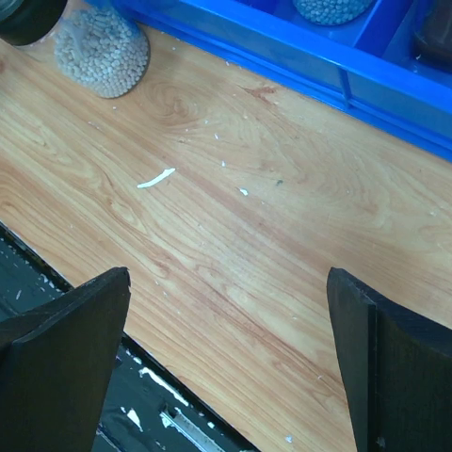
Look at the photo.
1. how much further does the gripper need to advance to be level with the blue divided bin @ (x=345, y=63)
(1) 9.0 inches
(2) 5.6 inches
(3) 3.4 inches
3
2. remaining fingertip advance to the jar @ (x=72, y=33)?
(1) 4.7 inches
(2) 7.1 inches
2
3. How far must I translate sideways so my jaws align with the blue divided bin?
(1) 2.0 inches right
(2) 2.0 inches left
1
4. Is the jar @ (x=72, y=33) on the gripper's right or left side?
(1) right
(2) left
2
